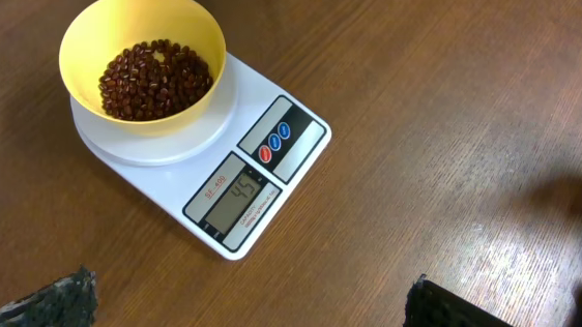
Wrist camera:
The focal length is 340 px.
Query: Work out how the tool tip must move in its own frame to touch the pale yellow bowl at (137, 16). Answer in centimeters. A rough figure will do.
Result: left by 10 centimeters, up by 7 centimeters and forward by 24 centimeters
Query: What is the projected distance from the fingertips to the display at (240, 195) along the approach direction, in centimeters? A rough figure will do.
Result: 18 centimeters
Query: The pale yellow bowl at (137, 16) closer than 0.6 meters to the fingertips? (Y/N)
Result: Y
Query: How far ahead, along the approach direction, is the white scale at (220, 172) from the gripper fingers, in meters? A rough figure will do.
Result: 0.19 meters
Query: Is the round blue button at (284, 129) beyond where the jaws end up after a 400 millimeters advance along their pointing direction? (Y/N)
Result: N
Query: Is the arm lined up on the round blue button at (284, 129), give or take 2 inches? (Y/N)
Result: Y
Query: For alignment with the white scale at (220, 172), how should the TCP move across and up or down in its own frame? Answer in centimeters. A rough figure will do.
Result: left by 3 centimeters and down by 5 centimeters
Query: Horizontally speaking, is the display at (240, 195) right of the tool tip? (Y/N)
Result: N
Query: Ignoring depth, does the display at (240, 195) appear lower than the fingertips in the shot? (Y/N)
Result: N
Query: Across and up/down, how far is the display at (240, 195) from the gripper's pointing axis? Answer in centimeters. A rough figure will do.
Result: left by 1 centimeter and down by 7 centimeters
